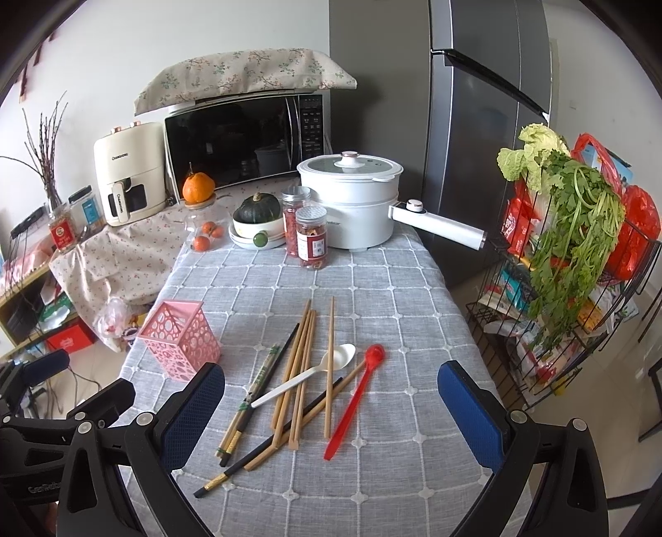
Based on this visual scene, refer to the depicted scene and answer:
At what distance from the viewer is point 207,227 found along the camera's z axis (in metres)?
0.604

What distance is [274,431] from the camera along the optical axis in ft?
0.879

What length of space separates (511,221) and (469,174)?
304 mm

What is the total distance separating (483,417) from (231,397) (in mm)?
317

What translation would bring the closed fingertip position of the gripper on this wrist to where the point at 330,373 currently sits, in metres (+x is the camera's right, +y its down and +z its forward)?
(-0.004, 0.070, 0.190)

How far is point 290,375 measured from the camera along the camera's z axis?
33.0cm

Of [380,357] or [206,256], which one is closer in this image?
[380,357]

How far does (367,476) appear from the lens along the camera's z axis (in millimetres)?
223

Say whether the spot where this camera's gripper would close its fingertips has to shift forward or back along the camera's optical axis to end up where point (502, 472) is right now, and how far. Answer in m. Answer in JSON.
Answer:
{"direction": "back", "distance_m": 0.087}

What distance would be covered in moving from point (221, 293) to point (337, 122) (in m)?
0.825

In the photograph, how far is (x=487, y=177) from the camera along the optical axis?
65.5 centimetres

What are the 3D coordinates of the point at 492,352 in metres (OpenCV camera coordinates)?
(0.356, 0.137, 0.478)

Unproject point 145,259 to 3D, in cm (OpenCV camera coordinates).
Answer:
(-58.2, -9.7, 63.1)

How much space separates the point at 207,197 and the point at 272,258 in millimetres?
218

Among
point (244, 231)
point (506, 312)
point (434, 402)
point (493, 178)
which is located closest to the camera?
point (434, 402)

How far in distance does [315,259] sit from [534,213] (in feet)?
1.398

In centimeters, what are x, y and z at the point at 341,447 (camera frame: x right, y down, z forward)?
(1.0, 18.0, 25.3)

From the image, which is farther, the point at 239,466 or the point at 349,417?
the point at 349,417

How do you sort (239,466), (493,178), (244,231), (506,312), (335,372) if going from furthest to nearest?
(493,178) → (244,231) → (506,312) → (335,372) → (239,466)

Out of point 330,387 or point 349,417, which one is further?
point 330,387

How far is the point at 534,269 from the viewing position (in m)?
0.257

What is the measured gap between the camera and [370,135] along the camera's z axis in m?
0.736

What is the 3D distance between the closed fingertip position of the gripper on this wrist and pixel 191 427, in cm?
7.8

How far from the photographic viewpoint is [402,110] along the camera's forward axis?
1.882ft

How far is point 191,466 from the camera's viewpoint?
21.8 centimetres

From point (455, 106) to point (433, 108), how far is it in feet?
0.205

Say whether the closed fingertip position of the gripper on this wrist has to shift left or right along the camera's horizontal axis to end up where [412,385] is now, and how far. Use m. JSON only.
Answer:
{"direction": "right", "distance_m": 0.106}
